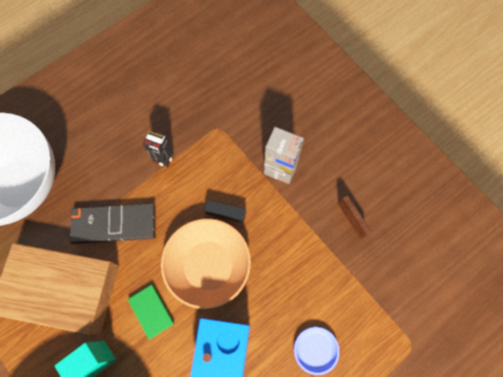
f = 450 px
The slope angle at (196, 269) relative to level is 0 deg.
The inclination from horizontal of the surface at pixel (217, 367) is 0 deg.
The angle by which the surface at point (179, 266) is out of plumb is 47 deg.
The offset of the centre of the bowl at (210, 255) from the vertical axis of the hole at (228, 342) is 3.9 inches.
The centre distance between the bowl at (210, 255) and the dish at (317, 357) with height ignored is 6.9 inches.
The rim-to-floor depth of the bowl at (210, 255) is 1.1 inches.
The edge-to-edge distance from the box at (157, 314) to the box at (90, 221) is 2.4 inches.
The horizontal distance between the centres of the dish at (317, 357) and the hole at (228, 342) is 4.3 inches.
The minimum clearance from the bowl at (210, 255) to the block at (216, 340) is 0.5 inches.
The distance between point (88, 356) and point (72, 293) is 3.4 inches.
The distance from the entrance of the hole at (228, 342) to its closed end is 0.2 inches.
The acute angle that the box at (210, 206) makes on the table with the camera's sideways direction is 14 deg.
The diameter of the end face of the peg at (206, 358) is 0.4 inches.
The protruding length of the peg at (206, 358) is 0.5 inches.
